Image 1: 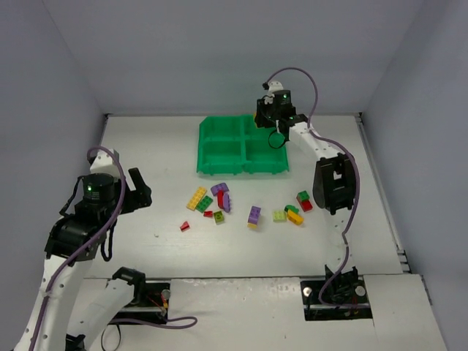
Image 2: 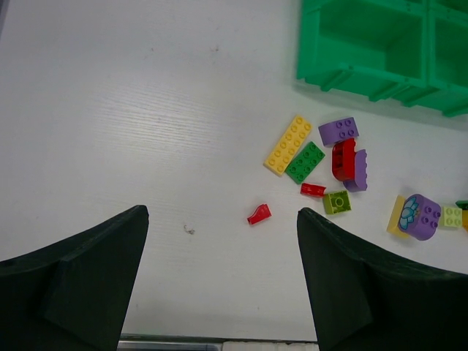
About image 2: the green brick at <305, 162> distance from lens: 430 mm
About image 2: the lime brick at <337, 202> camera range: 432 mm
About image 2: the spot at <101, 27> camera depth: 403 mm
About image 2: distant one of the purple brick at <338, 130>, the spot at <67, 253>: the purple brick at <338, 130>
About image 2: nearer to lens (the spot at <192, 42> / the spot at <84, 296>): the spot at <84, 296>
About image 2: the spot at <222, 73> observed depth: 430 mm
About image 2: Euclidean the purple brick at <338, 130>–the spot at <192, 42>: 258 mm
